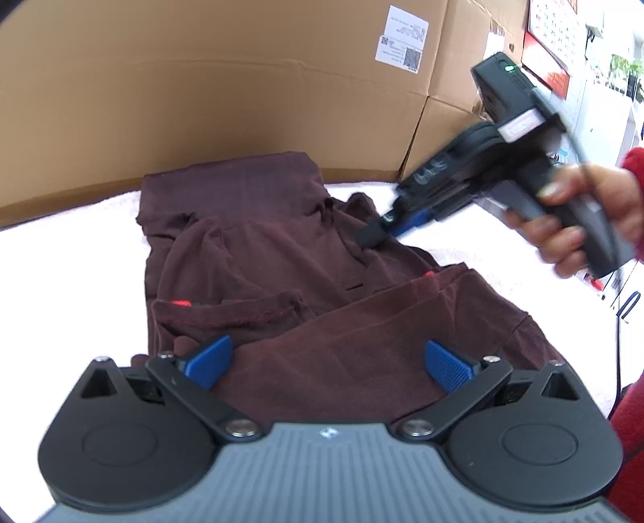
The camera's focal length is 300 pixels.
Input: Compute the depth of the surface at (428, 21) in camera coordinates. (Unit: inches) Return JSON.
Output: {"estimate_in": 12.1}
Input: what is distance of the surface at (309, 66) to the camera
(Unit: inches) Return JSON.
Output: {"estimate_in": 11.7}
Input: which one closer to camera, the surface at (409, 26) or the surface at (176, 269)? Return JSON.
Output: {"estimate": "surface at (176, 269)"}
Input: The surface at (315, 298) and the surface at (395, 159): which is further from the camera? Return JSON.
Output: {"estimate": "surface at (395, 159)"}
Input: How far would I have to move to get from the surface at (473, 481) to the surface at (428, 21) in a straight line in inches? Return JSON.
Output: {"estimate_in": 19.1}
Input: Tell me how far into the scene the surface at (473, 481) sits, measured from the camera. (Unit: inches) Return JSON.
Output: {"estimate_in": 1.6}
